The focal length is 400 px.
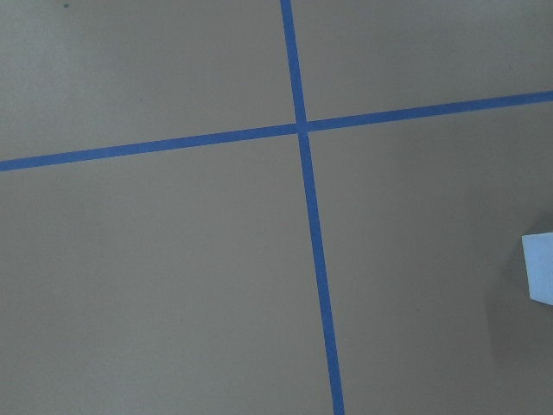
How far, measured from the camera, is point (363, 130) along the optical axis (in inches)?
15.34

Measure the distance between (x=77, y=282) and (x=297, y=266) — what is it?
0.214 metres

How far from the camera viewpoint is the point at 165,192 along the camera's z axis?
39.1cm

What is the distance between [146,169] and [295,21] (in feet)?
0.680

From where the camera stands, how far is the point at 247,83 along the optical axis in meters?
0.395

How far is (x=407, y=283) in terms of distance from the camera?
381 millimetres

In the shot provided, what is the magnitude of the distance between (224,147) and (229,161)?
1.5 centimetres

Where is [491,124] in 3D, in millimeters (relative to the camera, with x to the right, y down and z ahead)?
(207, -82, 387)

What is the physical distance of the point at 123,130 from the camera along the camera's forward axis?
1.296 feet

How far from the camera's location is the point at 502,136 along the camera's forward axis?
0.386 metres

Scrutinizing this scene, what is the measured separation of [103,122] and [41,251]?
0.140 meters

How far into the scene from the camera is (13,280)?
39.0cm

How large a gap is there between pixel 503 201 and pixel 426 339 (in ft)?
0.495

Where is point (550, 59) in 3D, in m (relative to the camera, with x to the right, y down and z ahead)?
(0.268, -0.146, 0.389)

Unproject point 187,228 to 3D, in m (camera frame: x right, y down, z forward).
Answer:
(-0.087, 0.019, 0.389)

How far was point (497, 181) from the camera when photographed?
1.260 ft

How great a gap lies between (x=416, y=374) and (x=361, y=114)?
0.253 meters

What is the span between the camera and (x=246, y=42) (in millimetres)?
397
